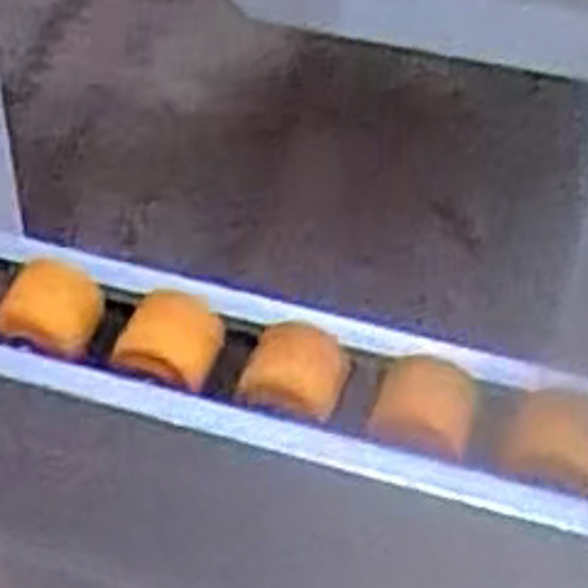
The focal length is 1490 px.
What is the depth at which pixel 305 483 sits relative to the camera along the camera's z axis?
0.410 metres

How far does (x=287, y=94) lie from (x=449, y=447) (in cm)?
148.0

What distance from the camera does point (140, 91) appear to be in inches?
74.49

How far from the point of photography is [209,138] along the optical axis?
6.290 ft

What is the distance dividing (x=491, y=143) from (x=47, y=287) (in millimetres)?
1402

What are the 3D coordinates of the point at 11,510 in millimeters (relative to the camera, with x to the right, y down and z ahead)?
(-88, 68, 464)

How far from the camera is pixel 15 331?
0.426 metres

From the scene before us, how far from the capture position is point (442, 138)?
180.1cm

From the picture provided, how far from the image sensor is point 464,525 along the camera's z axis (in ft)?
1.328

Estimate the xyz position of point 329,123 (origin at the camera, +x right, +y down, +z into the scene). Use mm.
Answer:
(43, -209, 1844)

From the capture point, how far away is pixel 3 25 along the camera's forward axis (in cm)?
188.3

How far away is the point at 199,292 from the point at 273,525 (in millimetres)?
72

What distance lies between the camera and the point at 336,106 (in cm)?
182.3

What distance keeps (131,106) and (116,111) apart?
0.075 feet

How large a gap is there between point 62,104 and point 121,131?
8.4cm

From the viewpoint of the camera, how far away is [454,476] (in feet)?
1.300

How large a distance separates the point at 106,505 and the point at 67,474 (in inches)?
0.65

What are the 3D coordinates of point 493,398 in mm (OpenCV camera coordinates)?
(55, 29, 414)
